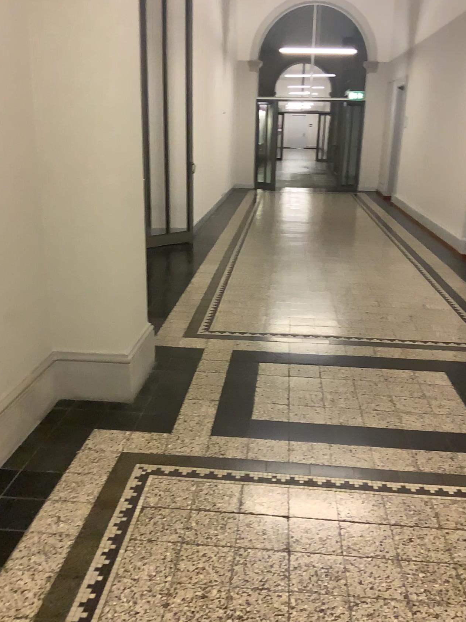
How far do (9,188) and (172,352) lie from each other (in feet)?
5.75

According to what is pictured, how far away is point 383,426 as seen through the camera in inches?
124

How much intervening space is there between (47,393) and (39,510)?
89cm

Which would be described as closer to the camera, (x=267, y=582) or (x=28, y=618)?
(x=28, y=618)

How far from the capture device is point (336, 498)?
254cm

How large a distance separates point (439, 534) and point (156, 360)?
2.17 meters

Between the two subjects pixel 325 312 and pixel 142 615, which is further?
pixel 325 312

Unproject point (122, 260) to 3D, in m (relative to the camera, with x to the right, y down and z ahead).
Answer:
(-0.59, -0.27, 3.17)

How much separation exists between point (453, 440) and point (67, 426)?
1.98 metres

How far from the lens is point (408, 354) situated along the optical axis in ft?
13.5

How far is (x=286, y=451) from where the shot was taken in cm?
290

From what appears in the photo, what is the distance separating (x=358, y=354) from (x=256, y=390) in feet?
3.08

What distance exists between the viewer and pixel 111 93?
292 cm

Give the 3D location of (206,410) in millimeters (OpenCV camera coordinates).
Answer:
(-149, 551, 3293)

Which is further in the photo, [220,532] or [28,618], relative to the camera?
[220,532]

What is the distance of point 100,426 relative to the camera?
3.09m

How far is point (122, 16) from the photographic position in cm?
283

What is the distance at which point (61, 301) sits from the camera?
3.26 meters

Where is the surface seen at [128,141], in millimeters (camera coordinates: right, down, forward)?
(-536, -872, 3008)

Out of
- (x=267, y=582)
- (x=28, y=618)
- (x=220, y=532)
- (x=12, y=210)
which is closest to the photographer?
(x=28, y=618)

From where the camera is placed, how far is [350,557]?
218cm

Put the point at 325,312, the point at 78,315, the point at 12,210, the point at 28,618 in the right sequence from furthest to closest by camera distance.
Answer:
the point at 325,312, the point at 78,315, the point at 12,210, the point at 28,618

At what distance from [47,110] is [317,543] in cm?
236
